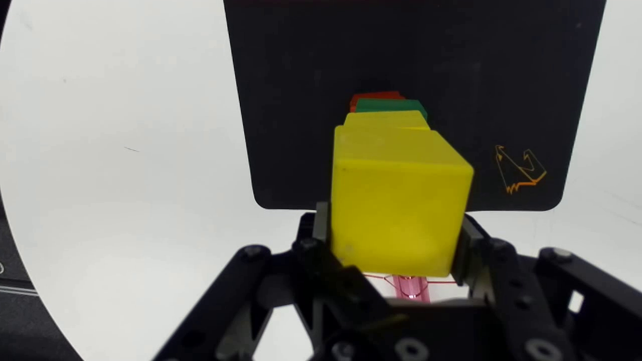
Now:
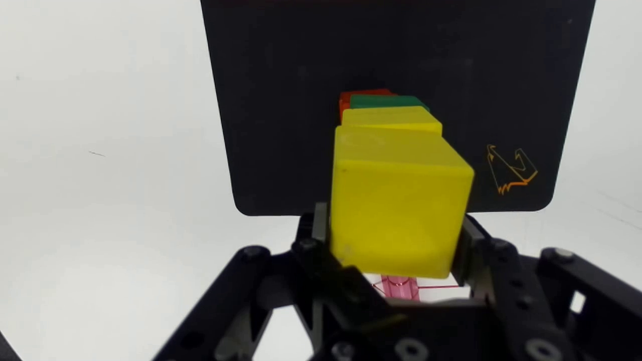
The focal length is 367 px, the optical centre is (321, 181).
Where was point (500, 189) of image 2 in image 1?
[509, 189]
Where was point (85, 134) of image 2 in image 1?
[119, 131]
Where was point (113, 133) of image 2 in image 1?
[145, 131]
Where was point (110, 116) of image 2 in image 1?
[142, 115]
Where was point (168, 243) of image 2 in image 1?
[192, 232]
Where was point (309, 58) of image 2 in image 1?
[323, 62]
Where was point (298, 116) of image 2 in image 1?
[313, 116]
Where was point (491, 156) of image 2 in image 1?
[500, 157]
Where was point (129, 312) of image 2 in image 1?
[157, 295]
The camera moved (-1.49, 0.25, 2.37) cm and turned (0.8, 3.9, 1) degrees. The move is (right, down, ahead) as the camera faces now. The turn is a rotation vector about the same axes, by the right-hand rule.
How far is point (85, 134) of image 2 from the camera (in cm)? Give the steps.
Same point in image 1: (119, 131)
Lens distortion: small
With the camera's turn undone = (119, 131) rotated by (-0.8, -3.9, -1) degrees = (85, 138)
Disparity in y = 138 - 134 = 4 px, too small to triangulate
Depth ≈ 43.4 cm
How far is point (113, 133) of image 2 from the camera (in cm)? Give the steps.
Same point in image 1: (145, 131)
Lens distortion: small
With the camera's turn undone = (145, 131) rotated by (-0.8, -3.9, -1) degrees = (113, 138)
Disparity in y = 138 - 133 = 5 px, too small to triangulate
Depth ≈ 43.1 cm
